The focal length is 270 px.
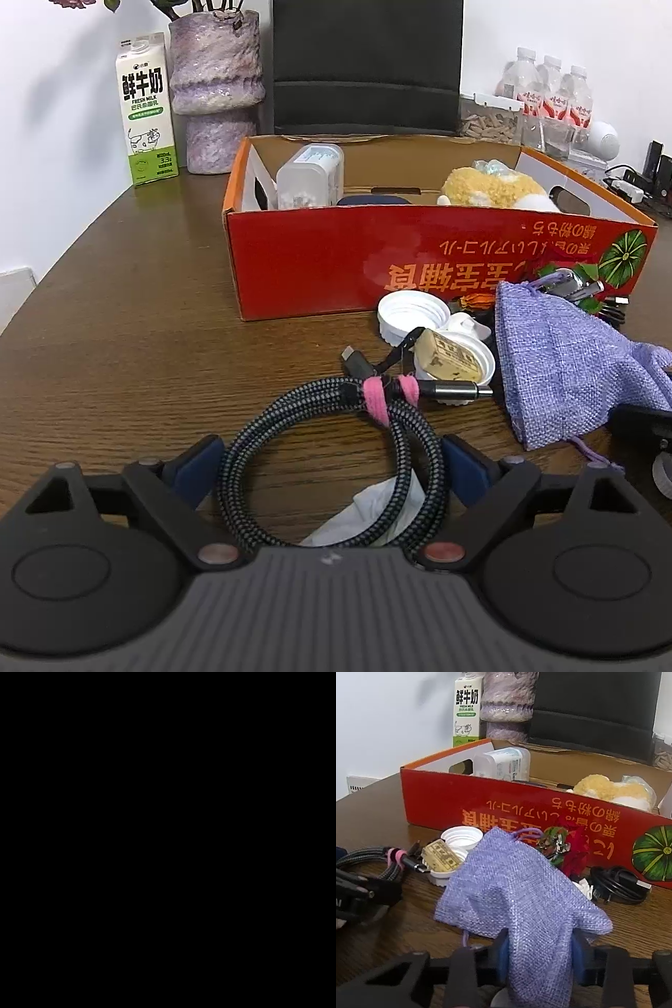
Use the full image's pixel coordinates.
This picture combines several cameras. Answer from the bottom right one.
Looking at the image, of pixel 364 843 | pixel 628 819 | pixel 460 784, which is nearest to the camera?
pixel 628 819

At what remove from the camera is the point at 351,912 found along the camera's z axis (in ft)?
0.42

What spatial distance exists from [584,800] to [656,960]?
0.16 metres

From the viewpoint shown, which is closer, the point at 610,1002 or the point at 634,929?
the point at 610,1002

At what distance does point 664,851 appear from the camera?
7.97 inches

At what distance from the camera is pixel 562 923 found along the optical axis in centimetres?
13.4

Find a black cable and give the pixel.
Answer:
(615, 884)

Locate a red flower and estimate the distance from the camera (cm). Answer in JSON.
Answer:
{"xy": [575, 853], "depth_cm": 18.9}

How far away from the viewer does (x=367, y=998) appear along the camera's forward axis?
0.05 m

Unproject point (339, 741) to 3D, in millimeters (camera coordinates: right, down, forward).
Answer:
(-821, -507, 1082)

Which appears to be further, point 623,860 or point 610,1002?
point 623,860

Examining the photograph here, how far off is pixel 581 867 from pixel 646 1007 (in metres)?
0.11

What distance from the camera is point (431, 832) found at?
0.992ft

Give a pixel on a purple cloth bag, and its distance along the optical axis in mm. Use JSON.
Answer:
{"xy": [518, 892], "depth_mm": 145}

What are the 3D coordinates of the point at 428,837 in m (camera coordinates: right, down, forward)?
(-0.084, -0.004, 0.294)

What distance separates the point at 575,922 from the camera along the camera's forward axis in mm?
135

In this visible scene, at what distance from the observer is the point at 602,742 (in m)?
0.49

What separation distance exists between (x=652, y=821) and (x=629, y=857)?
0.04 metres

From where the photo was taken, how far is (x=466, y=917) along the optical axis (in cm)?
16.3

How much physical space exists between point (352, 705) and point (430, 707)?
0.50 meters
